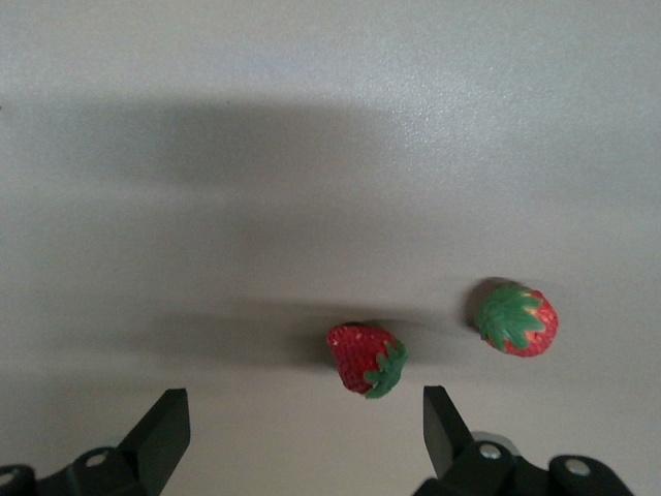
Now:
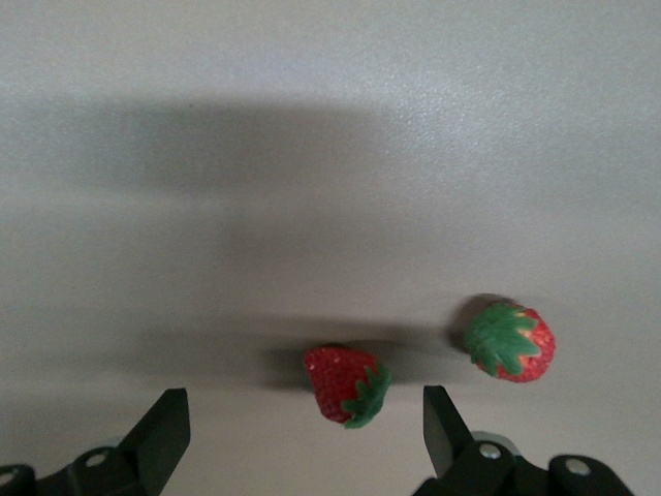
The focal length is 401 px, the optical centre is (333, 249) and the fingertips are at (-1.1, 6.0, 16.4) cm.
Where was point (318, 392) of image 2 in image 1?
[341, 365]
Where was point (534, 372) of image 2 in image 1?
[539, 346]
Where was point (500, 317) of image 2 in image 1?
[508, 297]
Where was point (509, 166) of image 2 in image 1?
[518, 160]
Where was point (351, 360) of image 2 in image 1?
[372, 336]
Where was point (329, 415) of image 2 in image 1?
[352, 386]
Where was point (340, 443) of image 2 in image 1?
[358, 414]
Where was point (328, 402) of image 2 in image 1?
[351, 374]
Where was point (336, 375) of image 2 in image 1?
[358, 350]
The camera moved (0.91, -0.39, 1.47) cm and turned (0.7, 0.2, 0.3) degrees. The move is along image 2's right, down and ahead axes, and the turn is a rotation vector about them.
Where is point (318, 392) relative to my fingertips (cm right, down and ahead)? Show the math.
Same point in image 1: (341, 365)
Lens distortion: small
Without the rotation = (341, 365) rotated by (-0.7, -0.2, -0.3) degrees = (340, 370)
Shift in x = 340 - 318 = 22 px
Pixels from centre = 340 - 333 = 7 px
Depth = (focal length * move right - pixels from centre * move ahead) / shift = (401 * 0.91 - 7 * 1.47) / 22 = (364.91 - 10.29) / 22 = 354.62 / 22 = 16.1 cm
Right of the camera = (x - centre x) * depth / focal length = (318 - 333) * 16.1 / 401 = -0.6 cm
Down from the camera = (y - centre y) * depth / focal length = (392 - 249) * 16.1 / 401 = 5.7 cm
Offset = (right, down, depth) - fingertips = (-0.6, 5.7, 16.1) - (-1.1, 6.0, 16.4) = (0.5, -0.3, -0.3) cm
Between the fingers? yes
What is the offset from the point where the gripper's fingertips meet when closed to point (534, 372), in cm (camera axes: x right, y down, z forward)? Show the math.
Same point in image 1: (539, 346)
Lens distortion: small
Without the rotation = (539, 346) rotated by (-0.7, -0.2, -0.3) degrees = (538, 350)
Shift in y = 350 - 372 = -22 px
Pixels from centre = 350 - 249 = 101 px
Depth = (focal length * move down - pixels from centre * move ahead) / shift = (401 * (-0.39) - 101 * 1.47) / (-22) = (-156.39 - 148.47) / (-22) = -304.86 / (-22) = 13.9 cm
Right of the camera = (x - centre x) * depth / focal length = (534 - 333) * 13.9 / 401 = 7.0 cm
Down from the camera = (y - centre y) * depth / focal length = (372 - 249) * 13.9 / 401 = 4.3 cm
Offset = (right, down, depth) - fingertips = (7.0, 4.3, 13.9) - (-1.1, 6.0, 16.4) = (8.1, -1.7, -2.5) cm
Between the fingers? no
